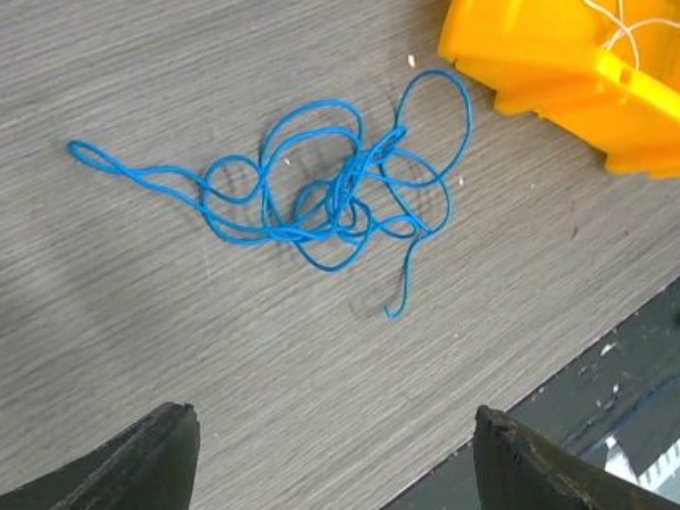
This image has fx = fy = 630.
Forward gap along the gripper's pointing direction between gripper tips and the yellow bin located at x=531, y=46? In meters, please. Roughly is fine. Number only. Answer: 0.17
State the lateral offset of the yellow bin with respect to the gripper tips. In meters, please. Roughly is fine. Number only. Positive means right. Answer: 0.08
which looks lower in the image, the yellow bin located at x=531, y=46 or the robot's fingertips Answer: the robot's fingertips
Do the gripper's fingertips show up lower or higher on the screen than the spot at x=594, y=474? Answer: higher
